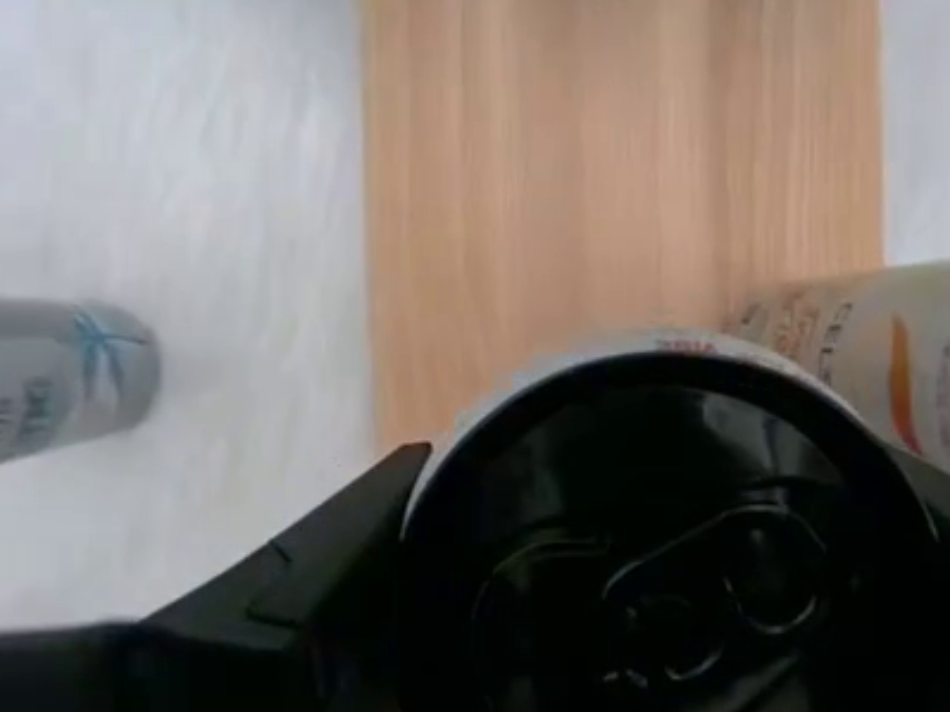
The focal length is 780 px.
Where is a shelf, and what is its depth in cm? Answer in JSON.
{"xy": [617, 196], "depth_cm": 29.5}
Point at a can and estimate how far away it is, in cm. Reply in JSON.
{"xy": [641, 577], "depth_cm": 7.7}
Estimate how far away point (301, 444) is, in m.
0.332
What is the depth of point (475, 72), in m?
0.287
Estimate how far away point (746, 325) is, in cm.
26.0
